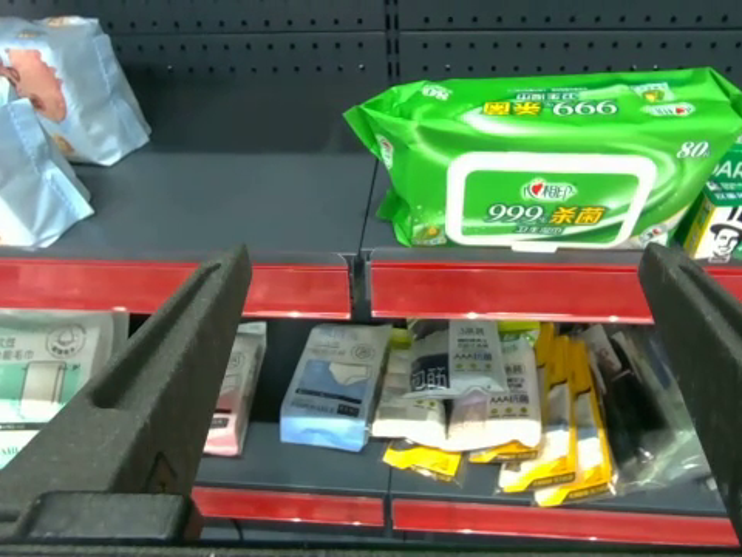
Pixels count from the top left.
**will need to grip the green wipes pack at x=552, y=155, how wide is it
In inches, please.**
4.1 inches

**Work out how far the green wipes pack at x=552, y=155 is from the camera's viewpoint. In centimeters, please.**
27.4 centimeters

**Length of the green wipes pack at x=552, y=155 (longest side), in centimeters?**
18.7 centimeters

